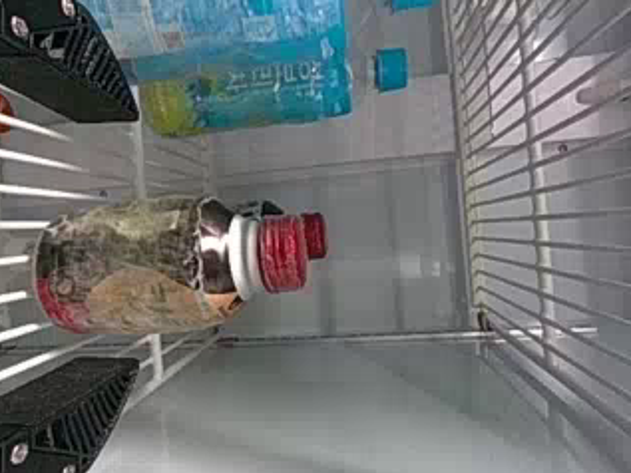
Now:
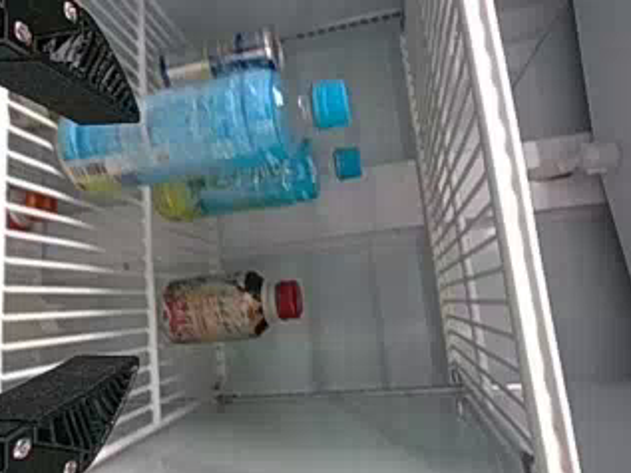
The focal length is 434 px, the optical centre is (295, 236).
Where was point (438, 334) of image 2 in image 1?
[462, 274]
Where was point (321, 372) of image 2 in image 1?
[331, 313]
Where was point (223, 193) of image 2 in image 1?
[233, 104]
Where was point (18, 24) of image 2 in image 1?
on the gripper
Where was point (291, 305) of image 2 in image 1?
[318, 243]
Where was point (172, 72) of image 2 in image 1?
out of view
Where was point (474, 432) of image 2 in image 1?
[532, 389]
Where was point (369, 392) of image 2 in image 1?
[386, 335]
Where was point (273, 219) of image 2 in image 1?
[279, 140]
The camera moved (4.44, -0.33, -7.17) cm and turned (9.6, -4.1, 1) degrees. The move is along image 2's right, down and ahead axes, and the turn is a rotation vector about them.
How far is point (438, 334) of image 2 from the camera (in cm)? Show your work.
Match in image 1: (462, 274)
Lens distortion: small
With the camera's turn undone = (462, 274) rotated by (-9.6, 4.1, -1) degrees = (506, 348)
Parallax in x = 506 - 438 = 68 px
Pixels from centre = 506 - 295 = 211 px
Depth = (focal length × move right - pixels from centre × move ahead) / parallax = (434 × 4.44 - 211 × (-7.17)) / 68 = (1926.96 - (-1512.87)) / 68 = 3439.83 / 68 = 50.6 cm
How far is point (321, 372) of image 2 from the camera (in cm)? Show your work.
Match in image 1: (331, 313)
Lens distortion: small
With the camera's turn undone = (331, 313) rotated by (-9.6, 4.1, -1) degrees = (367, 391)
Parallax in x = 367 - 321 = 46 px
Pixels from centre = 367 - 295 = 72 px
Depth = (focal length × move right - pixels from centre × move ahead) / parallax = (434 × 4.44 - 72 × (-7.17)) / 46 = (1926.96 - (-516.24)) / 46 = 2443.2 / 46 = 53.1 cm
